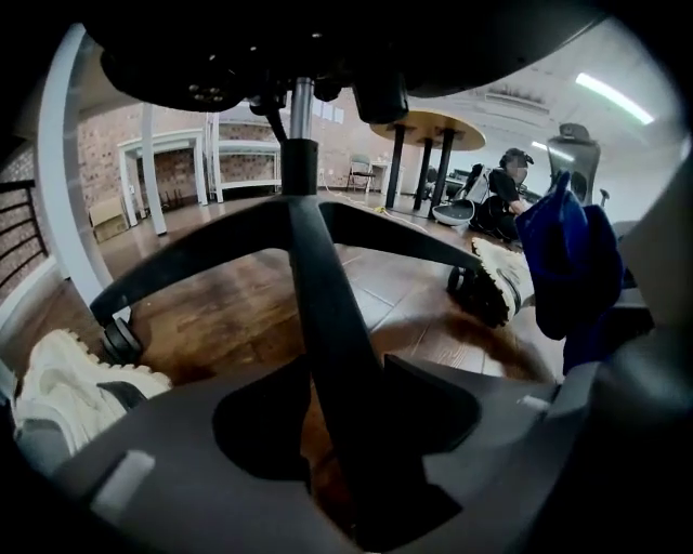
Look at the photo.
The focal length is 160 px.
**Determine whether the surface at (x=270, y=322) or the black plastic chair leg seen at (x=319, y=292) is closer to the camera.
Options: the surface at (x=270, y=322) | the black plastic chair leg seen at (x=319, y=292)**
the black plastic chair leg seen at (x=319, y=292)

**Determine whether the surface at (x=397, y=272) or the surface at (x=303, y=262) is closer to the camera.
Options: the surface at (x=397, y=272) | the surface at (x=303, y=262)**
the surface at (x=303, y=262)

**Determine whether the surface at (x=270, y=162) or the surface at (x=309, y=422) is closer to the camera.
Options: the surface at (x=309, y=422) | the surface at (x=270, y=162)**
the surface at (x=309, y=422)

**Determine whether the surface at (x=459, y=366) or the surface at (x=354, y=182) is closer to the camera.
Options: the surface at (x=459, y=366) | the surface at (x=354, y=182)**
the surface at (x=459, y=366)

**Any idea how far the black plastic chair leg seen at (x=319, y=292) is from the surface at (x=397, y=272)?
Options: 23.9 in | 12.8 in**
12.8 in

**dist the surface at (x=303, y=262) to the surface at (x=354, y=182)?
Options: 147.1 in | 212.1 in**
147.1 in

